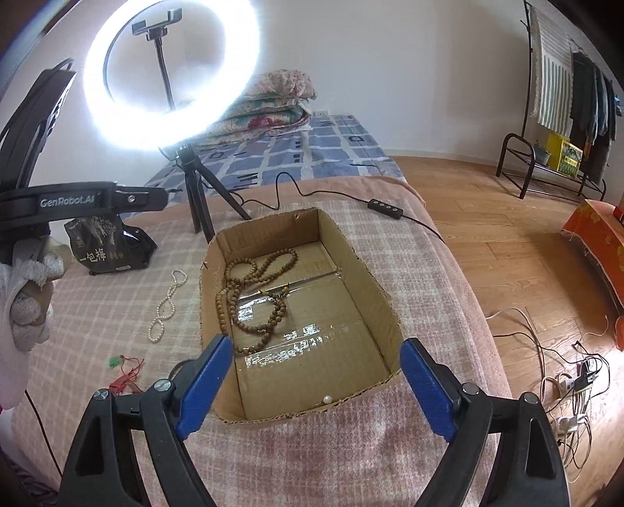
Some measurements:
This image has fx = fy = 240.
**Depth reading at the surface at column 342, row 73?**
110 centimetres

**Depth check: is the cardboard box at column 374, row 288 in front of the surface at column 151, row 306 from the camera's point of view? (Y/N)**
Y

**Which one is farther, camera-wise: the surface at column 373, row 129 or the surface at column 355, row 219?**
the surface at column 373, row 129

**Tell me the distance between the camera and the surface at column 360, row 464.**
16 centimetres

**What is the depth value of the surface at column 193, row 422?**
6 centimetres

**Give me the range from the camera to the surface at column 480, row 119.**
118 centimetres

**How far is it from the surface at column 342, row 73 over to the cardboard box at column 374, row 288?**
151 centimetres

